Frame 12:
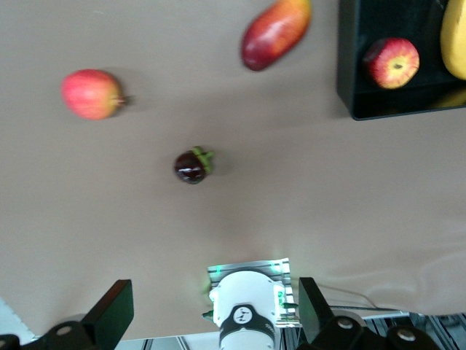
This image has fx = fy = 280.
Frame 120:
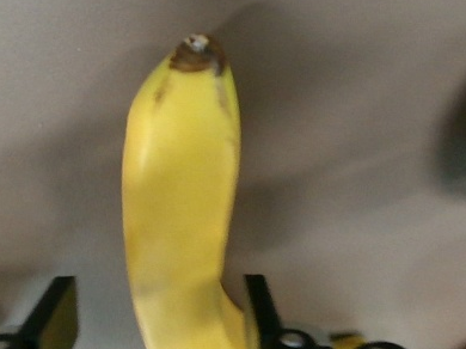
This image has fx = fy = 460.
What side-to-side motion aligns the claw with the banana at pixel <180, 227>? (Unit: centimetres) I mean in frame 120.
About 0.8 cm right.
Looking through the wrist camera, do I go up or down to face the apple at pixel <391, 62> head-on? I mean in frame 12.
In the picture, up.
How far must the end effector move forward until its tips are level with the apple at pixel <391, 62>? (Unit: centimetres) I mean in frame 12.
24.5 cm or so.
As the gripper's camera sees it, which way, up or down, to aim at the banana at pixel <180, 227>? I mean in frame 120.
The answer is up.
